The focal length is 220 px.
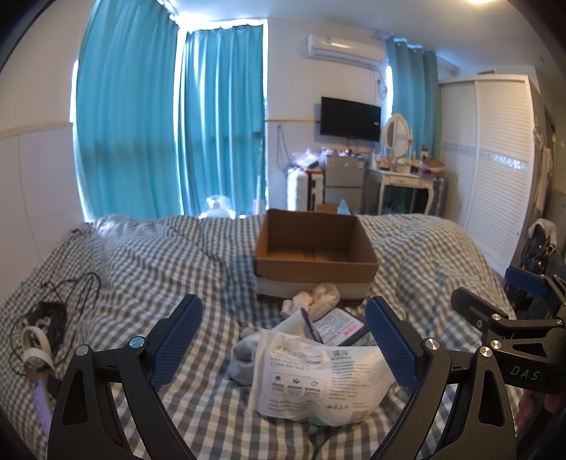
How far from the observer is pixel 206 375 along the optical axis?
0.762 feet

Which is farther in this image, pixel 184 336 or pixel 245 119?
pixel 245 119

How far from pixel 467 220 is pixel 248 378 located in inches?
111.02

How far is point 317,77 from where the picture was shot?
184.3 centimetres

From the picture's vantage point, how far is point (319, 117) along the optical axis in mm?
2045

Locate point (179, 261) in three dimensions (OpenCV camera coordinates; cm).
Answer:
(-22.2, 5.1, 44.7)

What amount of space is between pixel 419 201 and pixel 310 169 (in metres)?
1.484

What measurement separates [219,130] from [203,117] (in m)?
0.246

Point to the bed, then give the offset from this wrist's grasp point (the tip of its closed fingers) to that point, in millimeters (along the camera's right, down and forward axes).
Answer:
(141,268), offset (-298, 29, 269)

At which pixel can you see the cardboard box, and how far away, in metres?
(314, 247), 0.550 metres

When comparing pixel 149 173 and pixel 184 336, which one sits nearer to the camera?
pixel 184 336

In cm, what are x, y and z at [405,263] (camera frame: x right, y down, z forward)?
(29.8, 6.0, 45.9)

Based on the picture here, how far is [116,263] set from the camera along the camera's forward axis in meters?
0.379

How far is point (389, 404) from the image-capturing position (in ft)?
0.636

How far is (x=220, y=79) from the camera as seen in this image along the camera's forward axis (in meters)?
1.827

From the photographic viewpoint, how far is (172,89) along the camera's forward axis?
5.161 ft

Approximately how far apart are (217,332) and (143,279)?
0.646 feet

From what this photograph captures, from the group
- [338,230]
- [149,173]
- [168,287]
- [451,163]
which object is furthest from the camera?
[451,163]

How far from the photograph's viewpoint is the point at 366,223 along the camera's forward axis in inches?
27.77
